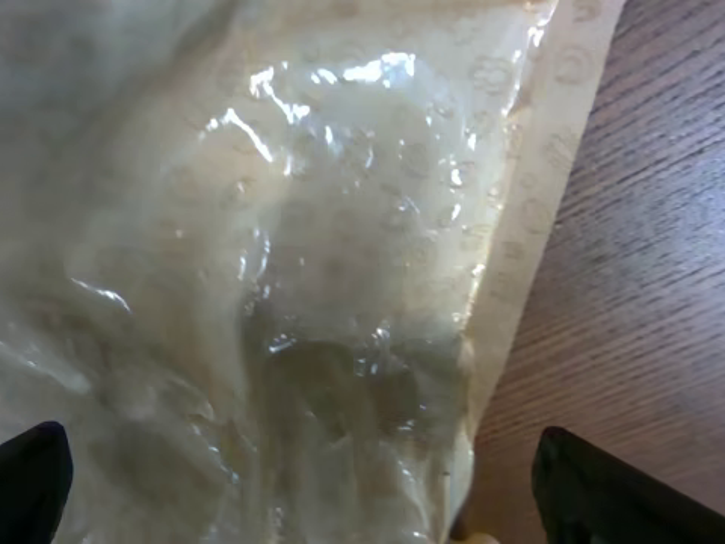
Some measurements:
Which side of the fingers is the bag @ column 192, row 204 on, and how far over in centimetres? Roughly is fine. 2 cm to the left, approximately.
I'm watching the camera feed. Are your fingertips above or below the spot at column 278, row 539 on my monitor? The fingertips appear above the spot at column 278, row 539 in the picture.
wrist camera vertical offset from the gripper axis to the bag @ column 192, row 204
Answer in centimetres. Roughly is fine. Approximately 4 cm up.
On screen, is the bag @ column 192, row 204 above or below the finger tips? The bag @ column 192, row 204 appears above the finger tips in the photo.
